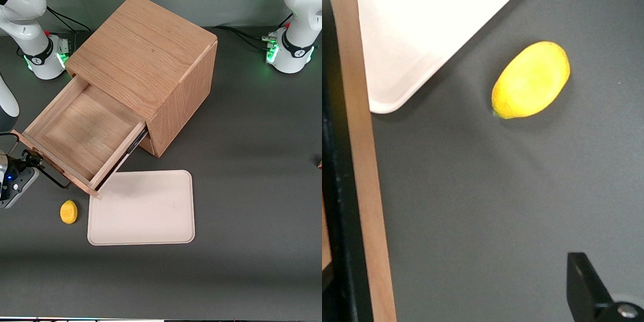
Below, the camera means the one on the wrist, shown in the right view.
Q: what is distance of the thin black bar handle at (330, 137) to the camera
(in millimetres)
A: 112 millimetres
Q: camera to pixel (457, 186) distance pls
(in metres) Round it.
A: 0.40 metres
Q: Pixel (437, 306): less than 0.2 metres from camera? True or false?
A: False
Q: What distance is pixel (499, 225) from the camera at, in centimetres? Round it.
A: 40 centimetres
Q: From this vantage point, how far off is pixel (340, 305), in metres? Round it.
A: 0.13 metres
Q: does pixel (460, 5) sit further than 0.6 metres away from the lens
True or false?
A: False
